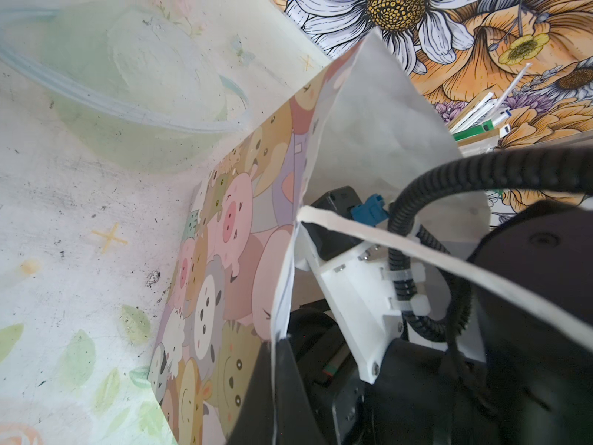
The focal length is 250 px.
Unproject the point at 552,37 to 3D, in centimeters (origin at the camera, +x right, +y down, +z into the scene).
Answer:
(44.2, -30.1, 46.1)

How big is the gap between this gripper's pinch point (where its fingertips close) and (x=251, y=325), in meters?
0.017

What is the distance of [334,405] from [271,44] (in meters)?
0.454

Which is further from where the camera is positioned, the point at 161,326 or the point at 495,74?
the point at 495,74

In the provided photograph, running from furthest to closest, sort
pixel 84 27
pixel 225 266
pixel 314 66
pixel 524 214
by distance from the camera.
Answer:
1. pixel 314 66
2. pixel 84 27
3. pixel 225 266
4. pixel 524 214

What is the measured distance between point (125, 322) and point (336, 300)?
0.752 feet

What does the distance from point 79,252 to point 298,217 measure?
0.239m

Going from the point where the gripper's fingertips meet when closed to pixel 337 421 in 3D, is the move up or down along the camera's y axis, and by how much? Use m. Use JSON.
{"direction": "down", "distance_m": 0.039}

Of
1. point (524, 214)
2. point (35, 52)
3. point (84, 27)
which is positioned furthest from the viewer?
point (84, 27)

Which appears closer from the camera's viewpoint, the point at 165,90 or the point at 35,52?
the point at 35,52

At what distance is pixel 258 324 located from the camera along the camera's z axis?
0.102m

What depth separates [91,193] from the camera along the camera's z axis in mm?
229

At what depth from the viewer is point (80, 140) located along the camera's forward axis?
226mm

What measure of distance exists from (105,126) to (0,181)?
95mm

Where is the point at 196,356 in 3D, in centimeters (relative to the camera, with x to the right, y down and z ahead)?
(-6.4, 7.9, 15.4)

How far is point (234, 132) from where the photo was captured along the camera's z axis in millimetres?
337

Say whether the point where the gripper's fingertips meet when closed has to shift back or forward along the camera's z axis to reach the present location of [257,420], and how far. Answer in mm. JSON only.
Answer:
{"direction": "back", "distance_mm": 35}

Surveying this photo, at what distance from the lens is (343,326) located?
0.127 m

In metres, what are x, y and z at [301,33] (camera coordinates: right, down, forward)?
(0.007, -0.326, 0.451)

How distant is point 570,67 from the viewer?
1.657 feet

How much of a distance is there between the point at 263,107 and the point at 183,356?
0.325m

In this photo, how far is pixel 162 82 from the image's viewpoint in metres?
0.282

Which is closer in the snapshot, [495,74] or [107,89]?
[107,89]

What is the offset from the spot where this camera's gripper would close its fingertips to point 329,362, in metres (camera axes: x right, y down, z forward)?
(0.024, 0.020, 0.037)

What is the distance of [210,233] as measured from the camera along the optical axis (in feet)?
0.630

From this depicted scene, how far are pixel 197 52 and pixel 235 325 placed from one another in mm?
339

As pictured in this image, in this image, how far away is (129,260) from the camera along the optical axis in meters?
0.245
